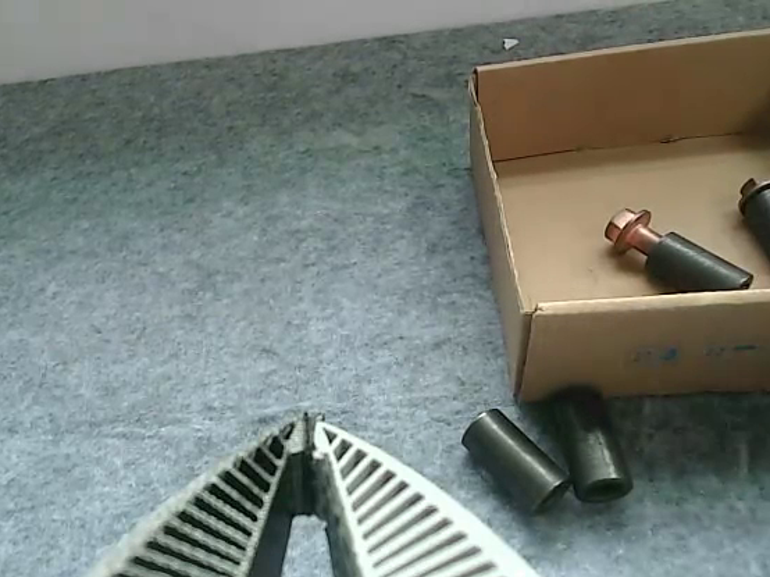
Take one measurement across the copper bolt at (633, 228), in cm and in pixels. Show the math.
Physical span: about 1.4 cm
Edge pixels: (633, 212), (633, 246)
Apparent span = 246 - 212 = 34 px
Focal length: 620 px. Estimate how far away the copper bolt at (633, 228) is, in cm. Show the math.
Depth = focal length * physical span / apparent span = 620 * 1.4 / 34 = 25.5 cm
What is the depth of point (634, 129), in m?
0.306
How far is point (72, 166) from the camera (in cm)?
38.1
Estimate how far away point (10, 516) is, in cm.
23.6
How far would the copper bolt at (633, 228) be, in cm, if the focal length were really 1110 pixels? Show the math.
Depth = focal length * physical span / apparent span = 1110 * 1.4 / 34 = 45.7 cm
